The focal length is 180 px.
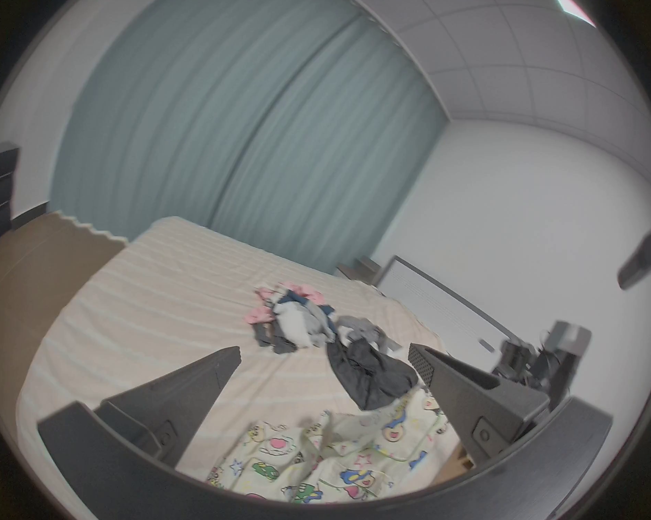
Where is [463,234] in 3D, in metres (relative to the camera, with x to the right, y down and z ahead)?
(1.275, -0.235, 1.389)

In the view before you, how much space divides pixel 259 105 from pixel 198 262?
1.157 m

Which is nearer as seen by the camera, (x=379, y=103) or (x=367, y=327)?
(x=367, y=327)

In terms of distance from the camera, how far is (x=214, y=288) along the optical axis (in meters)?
0.606

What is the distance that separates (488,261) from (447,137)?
172.5 centimetres

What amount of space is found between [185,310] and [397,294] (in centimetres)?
174.6

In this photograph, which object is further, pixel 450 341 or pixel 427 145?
pixel 427 145

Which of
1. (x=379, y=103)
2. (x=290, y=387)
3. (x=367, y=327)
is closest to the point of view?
(x=290, y=387)

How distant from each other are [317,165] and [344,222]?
25.04 inches

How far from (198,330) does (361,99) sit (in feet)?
6.441

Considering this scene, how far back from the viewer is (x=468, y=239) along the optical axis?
4.407ft

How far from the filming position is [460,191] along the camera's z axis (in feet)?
4.925

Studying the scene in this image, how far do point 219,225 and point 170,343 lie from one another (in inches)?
44.92

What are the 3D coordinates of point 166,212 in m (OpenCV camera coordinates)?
(-1.179, -0.354, 1.026)

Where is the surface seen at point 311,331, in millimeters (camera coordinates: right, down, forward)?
(-49, 245, 586)

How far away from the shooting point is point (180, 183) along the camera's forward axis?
39.02 inches

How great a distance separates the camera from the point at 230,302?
0.587 m

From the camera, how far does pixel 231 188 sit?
116.7 cm

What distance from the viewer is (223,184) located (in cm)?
114.0

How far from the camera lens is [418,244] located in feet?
5.726

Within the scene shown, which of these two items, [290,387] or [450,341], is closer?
[290,387]

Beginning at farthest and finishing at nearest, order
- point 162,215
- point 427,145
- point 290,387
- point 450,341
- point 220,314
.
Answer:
point 427,145 → point 450,341 → point 162,215 → point 220,314 → point 290,387

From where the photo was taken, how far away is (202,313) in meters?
0.466
